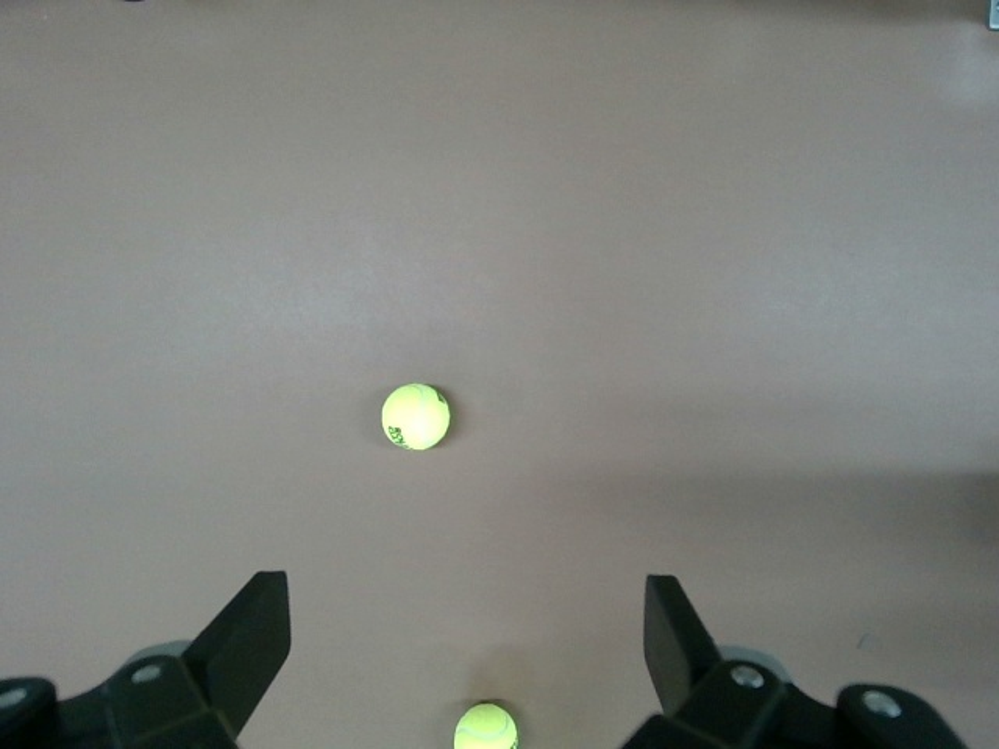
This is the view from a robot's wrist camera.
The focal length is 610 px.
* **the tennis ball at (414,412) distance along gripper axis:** 0.429 m.
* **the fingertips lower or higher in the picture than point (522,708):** Higher.
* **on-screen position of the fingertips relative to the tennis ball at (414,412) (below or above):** Below.
